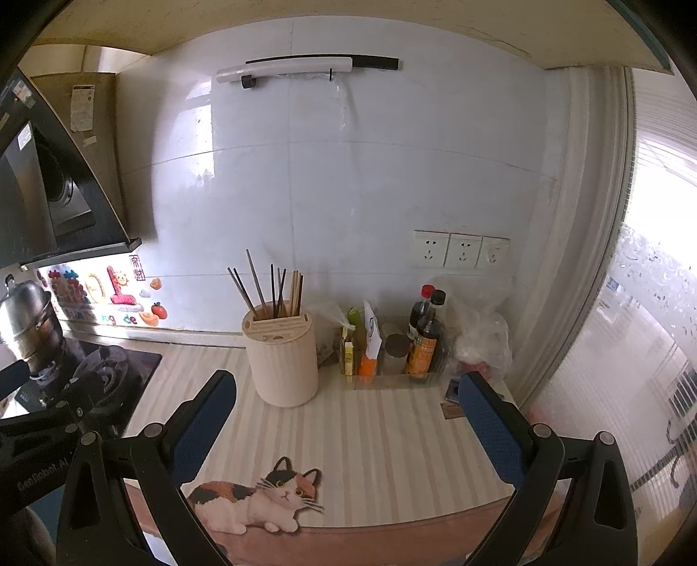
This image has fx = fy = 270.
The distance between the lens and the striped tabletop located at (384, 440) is nineteen inches.
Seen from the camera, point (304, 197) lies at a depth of twenty inches.
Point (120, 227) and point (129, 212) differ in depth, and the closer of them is point (120, 227).
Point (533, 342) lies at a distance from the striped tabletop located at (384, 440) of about eighteen inches.
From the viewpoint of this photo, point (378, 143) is eighteen inches away.
